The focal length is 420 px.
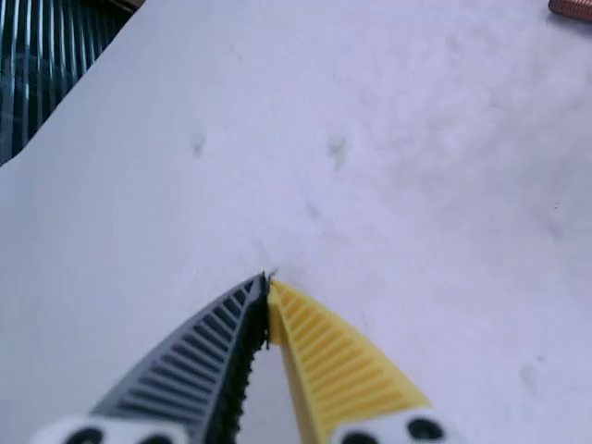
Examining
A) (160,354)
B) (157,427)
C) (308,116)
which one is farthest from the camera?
(308,116)

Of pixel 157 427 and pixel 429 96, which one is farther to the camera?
pixel 429 96

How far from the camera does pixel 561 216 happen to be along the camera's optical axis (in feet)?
0.52

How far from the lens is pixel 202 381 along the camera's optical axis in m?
0.09

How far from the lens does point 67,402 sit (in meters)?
0.28

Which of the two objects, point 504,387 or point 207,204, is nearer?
point 504,387

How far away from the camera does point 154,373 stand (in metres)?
0.09

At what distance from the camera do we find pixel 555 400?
149 mm

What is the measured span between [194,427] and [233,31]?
264 millimetres

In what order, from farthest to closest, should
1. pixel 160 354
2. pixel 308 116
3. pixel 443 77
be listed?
pixel 308 116 → pixel 443 77 → pixel 160 354

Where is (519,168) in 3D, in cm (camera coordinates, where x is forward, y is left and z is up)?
(17.1, -9.4, 2.0)

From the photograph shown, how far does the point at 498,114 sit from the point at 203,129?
7.03 inches

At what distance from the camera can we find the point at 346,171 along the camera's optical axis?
0.22m

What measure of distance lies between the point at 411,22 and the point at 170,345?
19.6cm

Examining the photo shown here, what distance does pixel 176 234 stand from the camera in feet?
0.90

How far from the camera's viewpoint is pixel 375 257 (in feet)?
0.65

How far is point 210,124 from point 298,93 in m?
0.07

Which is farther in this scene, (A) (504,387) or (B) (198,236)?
(B) (198,236)

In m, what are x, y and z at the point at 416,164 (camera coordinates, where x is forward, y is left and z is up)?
(0.194, -0.059, 0.025)

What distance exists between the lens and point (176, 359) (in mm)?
93

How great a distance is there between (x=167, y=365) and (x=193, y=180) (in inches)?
7.77

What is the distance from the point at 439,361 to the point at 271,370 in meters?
0.09

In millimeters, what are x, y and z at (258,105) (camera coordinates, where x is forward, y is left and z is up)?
(260, 19, 69)
